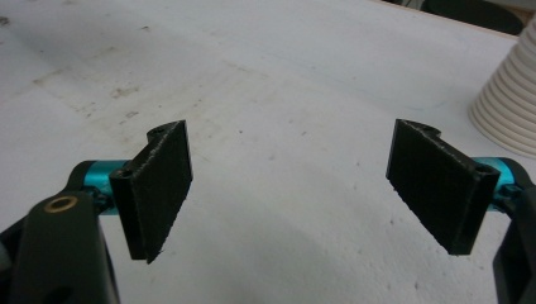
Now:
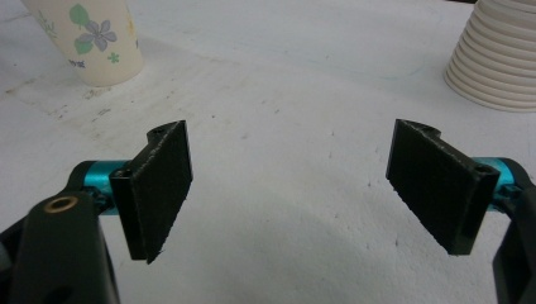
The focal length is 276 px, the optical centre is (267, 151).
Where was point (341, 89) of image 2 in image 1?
[367, 115]
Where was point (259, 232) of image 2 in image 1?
[284, 260]
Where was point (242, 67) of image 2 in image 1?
[269, 80]
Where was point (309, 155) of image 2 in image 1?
[333, 184]
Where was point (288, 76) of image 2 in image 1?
[315, 96]
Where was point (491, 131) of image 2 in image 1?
hidden
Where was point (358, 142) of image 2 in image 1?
[382, 175]
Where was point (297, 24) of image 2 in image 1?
[325, 38]
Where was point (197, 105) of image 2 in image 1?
[225, 118]
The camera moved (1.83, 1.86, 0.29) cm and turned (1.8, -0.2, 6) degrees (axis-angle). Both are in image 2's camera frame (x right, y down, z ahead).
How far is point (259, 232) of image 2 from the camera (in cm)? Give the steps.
In image 1: (284, 260)
Lens distortion: small
With the camera's turn undone = (284, 260) rotated by (-1.8, 0.2, -6) degrees = (297, 268)
Shift in x = 297 − 259 = 38 px
Pixels from centre = 297 − 267 = 30 px
Depth = (focal length × move right − pixels from centre × move ahead) ÷ shift = (276 × 1.83 − 30 × 0.29) ÷ 38 = (505.08 − 8.7) ÷ 38 = 496.38 ÷ 38 = 13.1 cm
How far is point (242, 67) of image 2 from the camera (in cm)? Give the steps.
In image 1: (269, 80)
Lens distortion: small
With the camera's turn undone = (269, 80) rotated by (-1.8, 0.2, -6) degrees = (263, 89)
Shift in y = 89 − 67 = 22 px
Pixels from centre = 89 − 151 = -62 px
Depth = (focal length × move down − pixels from centre × move ahead) ÷ shift = (276 × 1.86 − (-62) × 0.29) ÷ 22 = (513.36 − (-17.98)) ÷ 22 = 531.34 ÷ 22 = 24.2 cm
